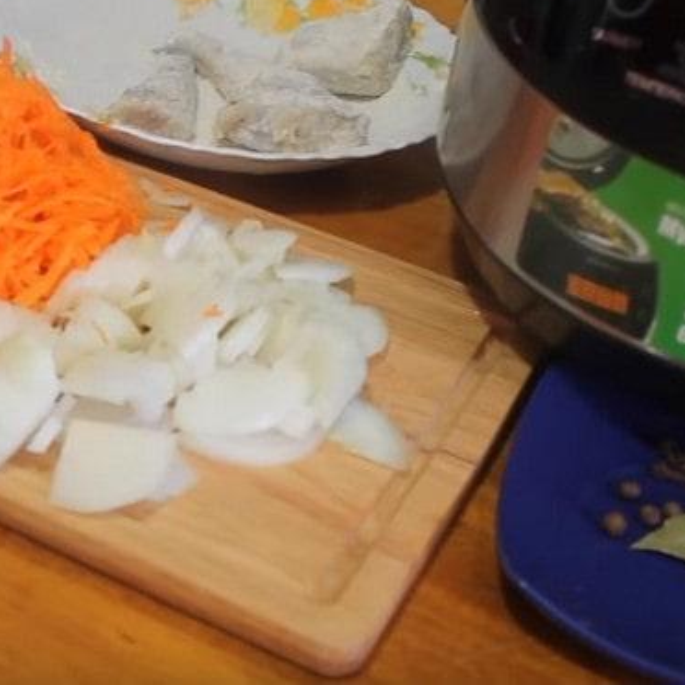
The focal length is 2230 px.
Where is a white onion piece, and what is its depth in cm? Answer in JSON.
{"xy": [255, 446], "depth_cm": 68.5}
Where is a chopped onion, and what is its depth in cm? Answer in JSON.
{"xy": [166, 367], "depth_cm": 69.4}
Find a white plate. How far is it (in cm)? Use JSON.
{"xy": [140, 13], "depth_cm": 92.0}
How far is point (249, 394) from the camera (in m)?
0.691
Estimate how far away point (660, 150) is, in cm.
64.3
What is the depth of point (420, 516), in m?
0.670
